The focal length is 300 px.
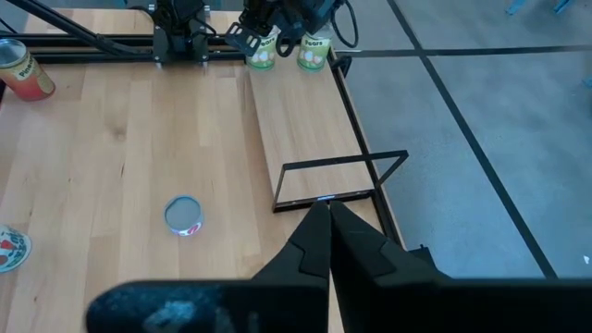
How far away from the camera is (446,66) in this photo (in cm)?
227.8

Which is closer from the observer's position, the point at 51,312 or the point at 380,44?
the point at 51,312

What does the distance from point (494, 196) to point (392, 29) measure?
4.937 ft

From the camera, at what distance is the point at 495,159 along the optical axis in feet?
6.137

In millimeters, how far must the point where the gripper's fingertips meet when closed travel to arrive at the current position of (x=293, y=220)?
475

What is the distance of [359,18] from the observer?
242.4cm

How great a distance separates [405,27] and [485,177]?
1.403 m

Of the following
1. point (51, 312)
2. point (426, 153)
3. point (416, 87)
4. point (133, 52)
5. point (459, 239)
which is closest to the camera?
point (51, 312)

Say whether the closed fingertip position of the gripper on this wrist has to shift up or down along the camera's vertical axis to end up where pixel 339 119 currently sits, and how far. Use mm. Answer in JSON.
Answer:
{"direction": "up", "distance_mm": 116}

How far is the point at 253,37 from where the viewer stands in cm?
50.8

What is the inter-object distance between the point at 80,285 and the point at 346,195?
47.2cm

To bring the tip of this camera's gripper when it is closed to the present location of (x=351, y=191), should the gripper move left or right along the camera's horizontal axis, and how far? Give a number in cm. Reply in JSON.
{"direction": "right", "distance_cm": 9.8}

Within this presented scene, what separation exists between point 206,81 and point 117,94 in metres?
0.196

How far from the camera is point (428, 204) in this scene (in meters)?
1.622

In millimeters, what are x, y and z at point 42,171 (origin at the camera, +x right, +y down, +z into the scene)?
(-469, 14, 547)

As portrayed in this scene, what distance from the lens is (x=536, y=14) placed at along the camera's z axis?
288.6cm

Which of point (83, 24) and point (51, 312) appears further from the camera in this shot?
point (83, 24)

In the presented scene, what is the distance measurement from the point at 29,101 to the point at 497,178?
2148 mm

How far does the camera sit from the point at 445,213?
5.294ft

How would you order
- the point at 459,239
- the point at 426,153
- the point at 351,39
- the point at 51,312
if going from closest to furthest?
the point at 51,312, the point at 459,239, the point at 426,153, the point at 351,39

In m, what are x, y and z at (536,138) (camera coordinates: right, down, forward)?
(1.652, -0.178, 2.026)

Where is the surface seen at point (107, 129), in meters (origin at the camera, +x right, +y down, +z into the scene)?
(-0.387, -0.073, 0.611)

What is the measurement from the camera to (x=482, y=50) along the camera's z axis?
8.057ft

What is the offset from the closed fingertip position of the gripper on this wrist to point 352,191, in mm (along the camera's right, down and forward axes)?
(100, 35, 467)

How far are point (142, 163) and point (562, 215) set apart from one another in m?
2.216

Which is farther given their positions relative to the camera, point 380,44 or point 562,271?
point 380,44

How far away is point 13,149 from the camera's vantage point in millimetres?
560
